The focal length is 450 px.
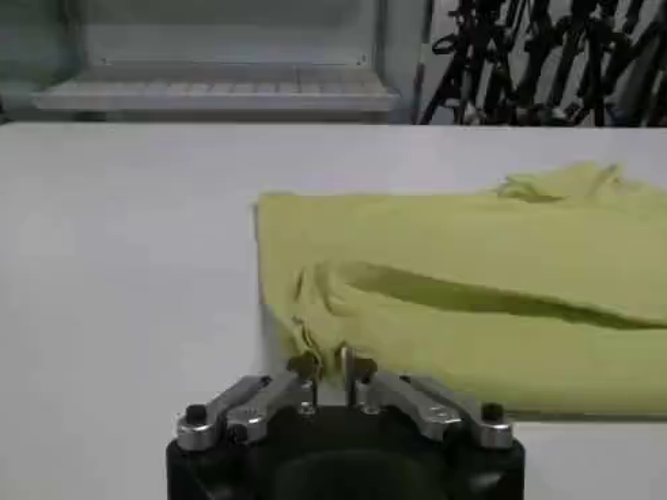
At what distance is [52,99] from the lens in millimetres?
1046

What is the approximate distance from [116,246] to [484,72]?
116.8 cm

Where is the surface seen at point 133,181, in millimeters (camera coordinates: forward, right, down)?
(493, -227, -78)

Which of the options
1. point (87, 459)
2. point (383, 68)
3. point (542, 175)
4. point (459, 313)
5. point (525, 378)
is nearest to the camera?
point (87, 459)

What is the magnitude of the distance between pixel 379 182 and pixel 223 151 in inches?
8.47

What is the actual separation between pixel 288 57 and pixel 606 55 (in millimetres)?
1008

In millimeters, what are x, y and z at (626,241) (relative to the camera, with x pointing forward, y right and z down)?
(426, 267, -8)

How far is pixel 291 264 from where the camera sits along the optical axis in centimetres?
35.5

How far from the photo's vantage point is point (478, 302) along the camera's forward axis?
1.060 ft

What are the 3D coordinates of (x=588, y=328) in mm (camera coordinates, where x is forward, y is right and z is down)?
(307, 168, 52)

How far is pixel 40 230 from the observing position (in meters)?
0.393

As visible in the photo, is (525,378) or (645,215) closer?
(525,378)

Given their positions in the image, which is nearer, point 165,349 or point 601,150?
point 165,349

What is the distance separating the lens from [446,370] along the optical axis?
0.260m

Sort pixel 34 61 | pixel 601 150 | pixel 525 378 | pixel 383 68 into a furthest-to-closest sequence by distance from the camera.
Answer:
pixel 383 68 → pixel 34 61 → pixel 601 150 → pixel 525 378

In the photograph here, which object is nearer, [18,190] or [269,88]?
[18,190]

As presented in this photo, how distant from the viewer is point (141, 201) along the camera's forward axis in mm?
451

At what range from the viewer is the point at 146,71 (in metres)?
1.266

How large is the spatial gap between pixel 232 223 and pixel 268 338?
0.165 metres

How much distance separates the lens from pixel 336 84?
1.220 metres

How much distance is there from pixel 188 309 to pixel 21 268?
0.499 ft

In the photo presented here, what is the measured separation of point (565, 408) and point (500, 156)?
0.430 metres

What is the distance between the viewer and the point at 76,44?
1.292 metres
